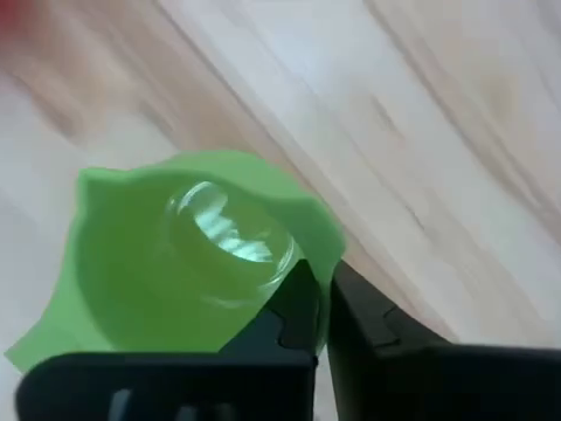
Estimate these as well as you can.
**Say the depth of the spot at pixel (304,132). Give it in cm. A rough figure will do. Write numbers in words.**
nineteen centimetres

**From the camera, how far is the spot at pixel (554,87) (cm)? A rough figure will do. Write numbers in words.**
twenty centimetres

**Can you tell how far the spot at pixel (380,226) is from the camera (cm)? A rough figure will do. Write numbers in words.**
twenty centimetres

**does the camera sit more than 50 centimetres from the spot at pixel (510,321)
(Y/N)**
N

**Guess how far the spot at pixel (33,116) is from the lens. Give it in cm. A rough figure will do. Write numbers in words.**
eighteen centimetres

